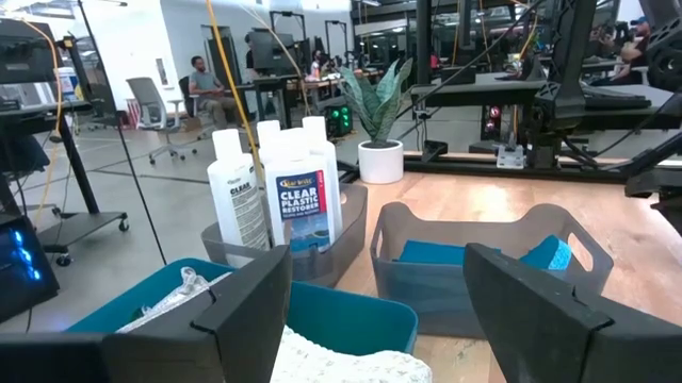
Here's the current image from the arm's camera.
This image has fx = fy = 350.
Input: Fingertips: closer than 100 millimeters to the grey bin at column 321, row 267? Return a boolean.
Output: False
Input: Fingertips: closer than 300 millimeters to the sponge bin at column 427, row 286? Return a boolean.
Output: True
